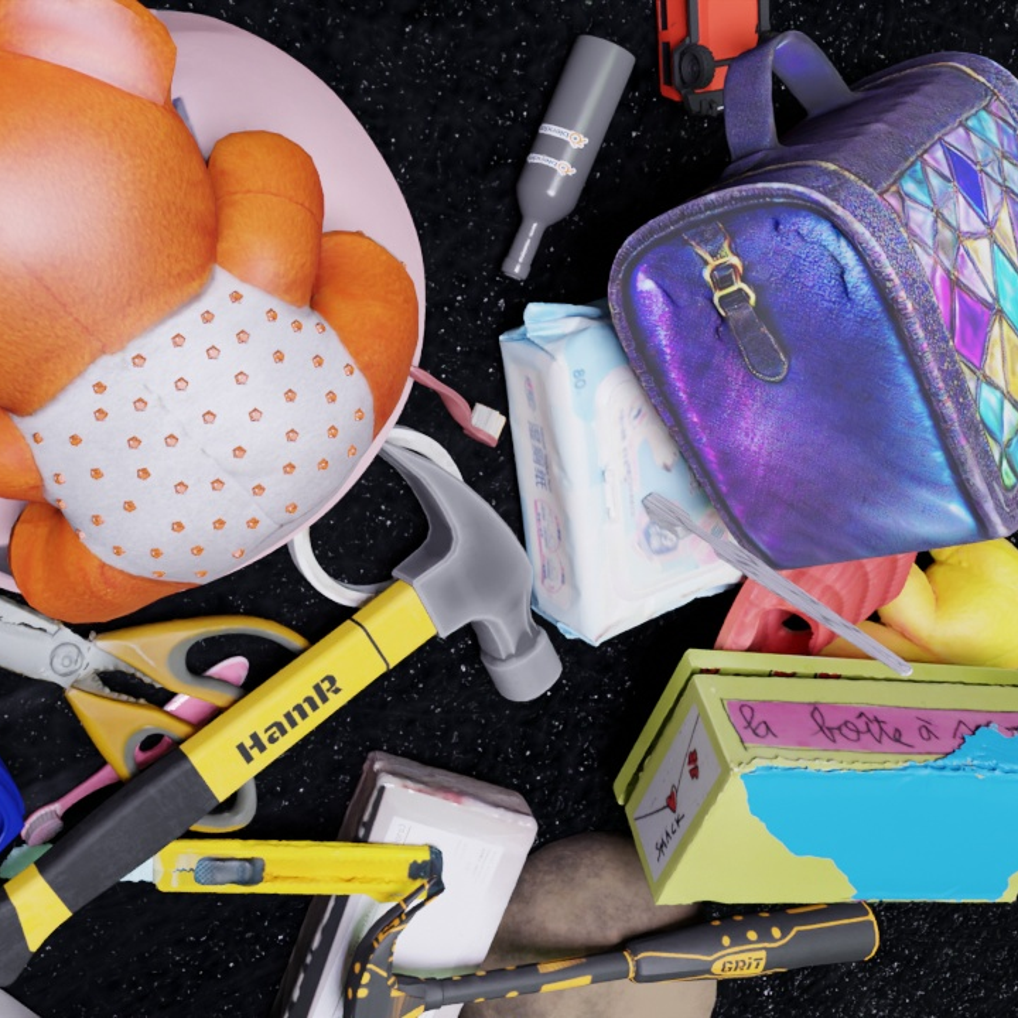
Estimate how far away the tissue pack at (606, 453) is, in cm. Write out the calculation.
Edges: (525, 308), (657, 618)
Actual size parallel to the image plane ≈ 17.0 cm
Size in pixels = √((657 - 525)² + (618 - 308)²) = 337 px
Focal length ≈ 1300 px
Distance from the camera = focal length · actual size / size in pixels = 1300 · 17.0 / 337 = 65.6 cm
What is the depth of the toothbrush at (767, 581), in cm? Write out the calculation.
Edges: (643, 498), (911, 669)
Actual size parallel to the image plane ≈ 13.4 cm
Size in pixels = √((911 - 643)² + (669 - 498)²) = 318 px
Distance from the camera = focal length · actual size / size in pixels = 1300 · 13.4 / 318 = 54.8 cm
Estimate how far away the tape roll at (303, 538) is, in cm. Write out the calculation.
Edges: (443, 447), (314, 589)
Actual size parallel to the image plane ≈ 9.5 cm
Size in pixels = √((443 - 314)² + (589 - 447)²) = 192 px
Distance from the camera = focal length · actual size / size in pixels = 1300 · 9.5 / 192 = 64.3 cm
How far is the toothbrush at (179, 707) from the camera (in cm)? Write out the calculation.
Edges: (30, 814), (254, 814)
Actual size parallel to the image plane ≈ 10.7 cm
Size in pixels = 254 - 30 = 224 px
Distance from the camera = focal length · actual size / size in pixels = 1300 · 10.7 / 224 = 62.1 cm
